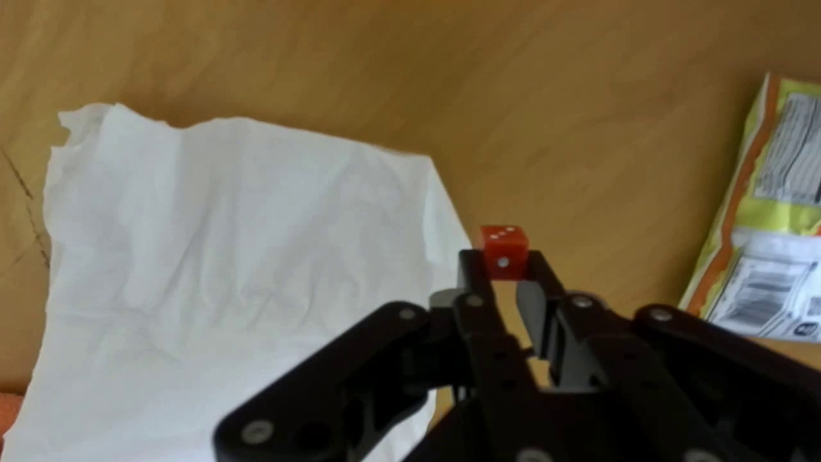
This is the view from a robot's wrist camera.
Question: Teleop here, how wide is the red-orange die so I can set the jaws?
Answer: 0.015 m

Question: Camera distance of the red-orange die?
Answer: 0.159 m

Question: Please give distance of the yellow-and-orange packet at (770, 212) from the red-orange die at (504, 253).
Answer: 0.139 m

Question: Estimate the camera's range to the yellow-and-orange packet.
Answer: 0.210 m

